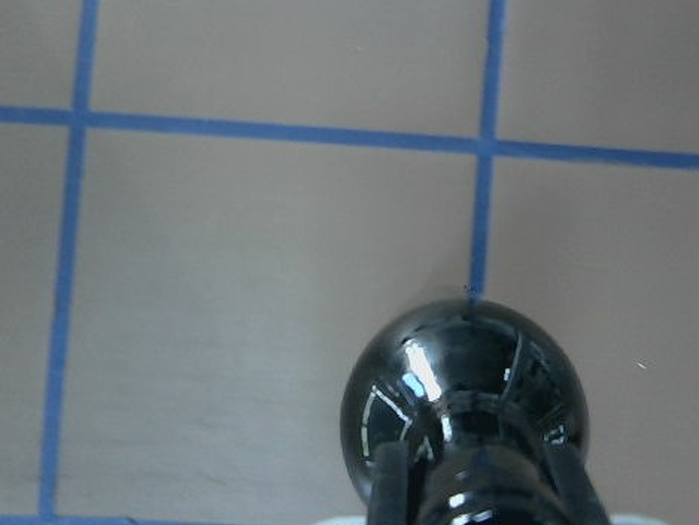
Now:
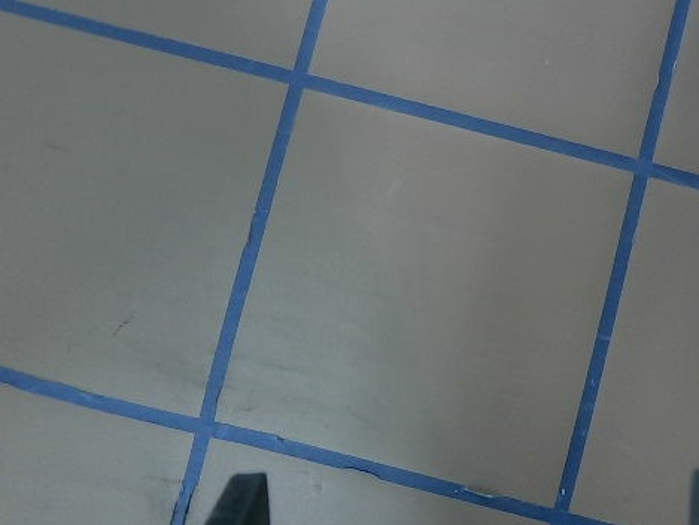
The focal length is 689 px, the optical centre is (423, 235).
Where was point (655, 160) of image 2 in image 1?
[498, 136]
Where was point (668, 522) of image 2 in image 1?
out of view
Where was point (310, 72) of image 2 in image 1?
[91, 108]
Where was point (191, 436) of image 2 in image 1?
out of view
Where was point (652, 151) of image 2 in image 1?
[493, 127]
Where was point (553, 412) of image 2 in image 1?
hidden
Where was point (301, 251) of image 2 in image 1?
[118, 310]
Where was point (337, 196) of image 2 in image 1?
[147, 241]
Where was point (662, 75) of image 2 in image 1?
[488, 40]
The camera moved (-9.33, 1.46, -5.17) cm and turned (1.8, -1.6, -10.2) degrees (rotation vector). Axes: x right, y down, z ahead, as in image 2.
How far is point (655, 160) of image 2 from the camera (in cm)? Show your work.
Same point in image 1: (498, 136)
Lens distortion: small
With the camera's turn undone = (498, 136) rotated by (-1.8, 1.6, 10.2) degrees = (532, 174)
Parallax in x = 532 - 655 = -123 px
Pixels from centre = 532 - 423 = 109 px
Depth = (focal length * move right - pixels from centre * move ahead) / parallax = (689 * (-9.33) - 109 * (-5.17)) / (-123) = (-6428.37 - (-563.53)) / (-123) = -5864.84 / (-123) = 47.7 cm
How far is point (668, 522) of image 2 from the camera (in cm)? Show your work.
Same point in image 1: out of view, so can't triangulate
Depth by eye ≈ 45.6 cm
